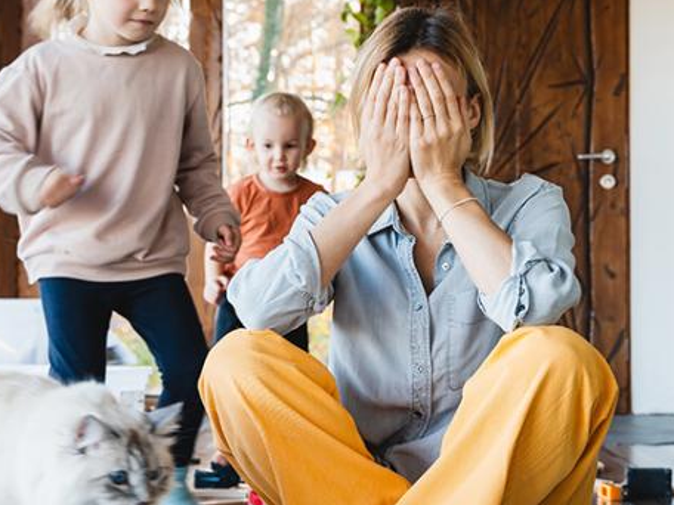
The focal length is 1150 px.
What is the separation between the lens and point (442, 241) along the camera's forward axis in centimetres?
166

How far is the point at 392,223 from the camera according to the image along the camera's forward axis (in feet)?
5.35

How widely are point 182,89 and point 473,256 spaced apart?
3.51 feet

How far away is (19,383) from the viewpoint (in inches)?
54.8

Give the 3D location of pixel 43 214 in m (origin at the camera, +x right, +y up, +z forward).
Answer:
(-0.56, 0.07, 2.25)

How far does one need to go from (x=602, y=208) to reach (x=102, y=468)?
3.81 m

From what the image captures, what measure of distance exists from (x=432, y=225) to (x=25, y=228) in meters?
1.00

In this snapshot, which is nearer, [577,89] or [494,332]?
[494,332]

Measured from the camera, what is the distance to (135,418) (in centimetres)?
131

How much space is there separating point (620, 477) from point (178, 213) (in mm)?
1302

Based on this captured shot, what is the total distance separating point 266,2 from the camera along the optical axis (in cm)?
497

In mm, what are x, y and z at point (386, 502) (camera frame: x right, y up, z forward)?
(62, -316, 1435)

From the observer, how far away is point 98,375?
2217 millimetres

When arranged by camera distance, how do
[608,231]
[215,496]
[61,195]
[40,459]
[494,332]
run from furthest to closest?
[608,231] > [215,496] > [61,195] > [494,332] > [40,459]

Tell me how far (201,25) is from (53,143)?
2.73 meters

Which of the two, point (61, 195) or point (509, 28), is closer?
point (61, 195)

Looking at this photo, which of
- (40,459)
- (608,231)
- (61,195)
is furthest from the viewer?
(608,231)

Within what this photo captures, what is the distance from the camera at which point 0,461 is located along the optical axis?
4.36ft

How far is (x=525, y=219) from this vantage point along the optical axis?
159cm

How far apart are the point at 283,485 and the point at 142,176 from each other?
1.01m

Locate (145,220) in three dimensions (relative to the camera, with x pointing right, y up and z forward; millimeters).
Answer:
(-369, 60, 2257)

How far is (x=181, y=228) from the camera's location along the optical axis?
2358 mm

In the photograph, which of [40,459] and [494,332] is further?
[494,332]
